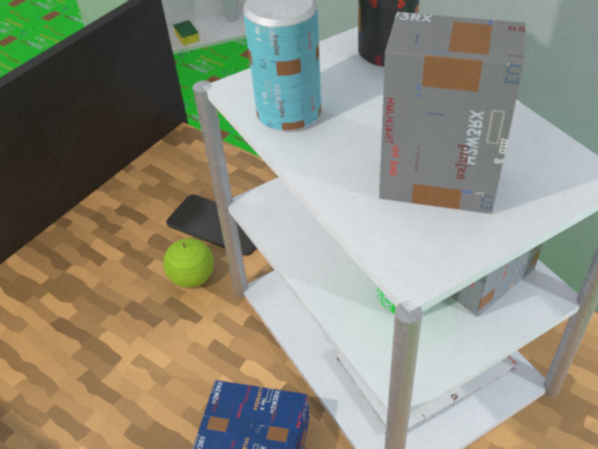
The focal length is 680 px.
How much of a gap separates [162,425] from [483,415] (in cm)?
39.6

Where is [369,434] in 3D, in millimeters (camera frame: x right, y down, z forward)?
(85, 252, 821)

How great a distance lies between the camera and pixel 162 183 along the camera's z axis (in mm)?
1162

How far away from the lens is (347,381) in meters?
0.872

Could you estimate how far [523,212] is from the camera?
0.582 m

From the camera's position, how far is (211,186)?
1151 millimetres

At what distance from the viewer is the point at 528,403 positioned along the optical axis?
844mm

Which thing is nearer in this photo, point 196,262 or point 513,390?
point 513,390

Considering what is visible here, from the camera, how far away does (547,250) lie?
52.82 inches

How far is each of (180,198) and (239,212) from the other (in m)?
0.315

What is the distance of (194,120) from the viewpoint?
7.556 ft

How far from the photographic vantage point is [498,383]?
85.7cm

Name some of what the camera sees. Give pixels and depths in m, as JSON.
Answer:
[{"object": "box", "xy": [448, 108], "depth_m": 0.515}, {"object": "can", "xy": [284, 62], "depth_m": 0.611}]

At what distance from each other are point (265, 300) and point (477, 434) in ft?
1.095

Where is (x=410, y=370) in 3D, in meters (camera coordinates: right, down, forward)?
(0.092, 0.120, 0.561)

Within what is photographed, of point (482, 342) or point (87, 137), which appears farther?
point (87, 137)

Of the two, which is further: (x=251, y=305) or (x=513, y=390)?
(x=251, y=305)

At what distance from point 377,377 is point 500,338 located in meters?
0.135
